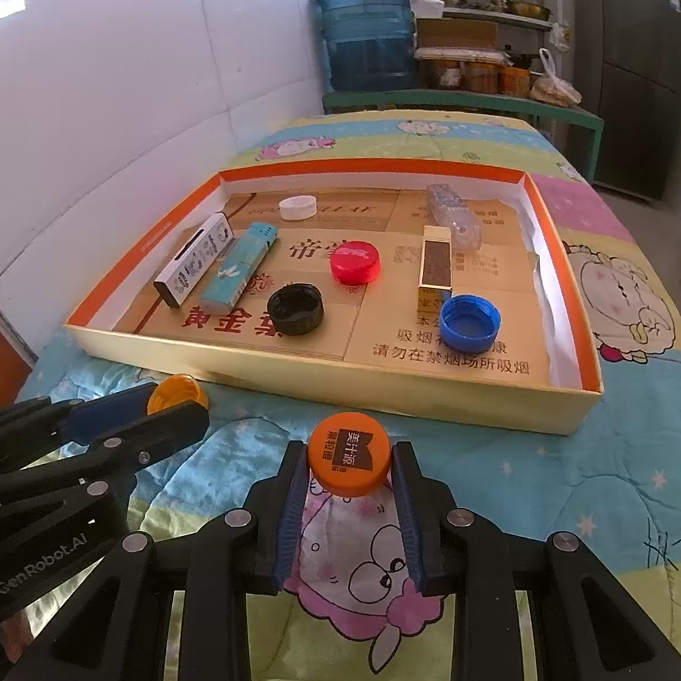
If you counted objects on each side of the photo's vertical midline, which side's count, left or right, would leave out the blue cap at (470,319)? left
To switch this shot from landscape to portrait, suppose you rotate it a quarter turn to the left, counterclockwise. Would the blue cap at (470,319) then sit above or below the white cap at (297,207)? above
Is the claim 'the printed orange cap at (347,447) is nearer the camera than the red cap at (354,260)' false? no
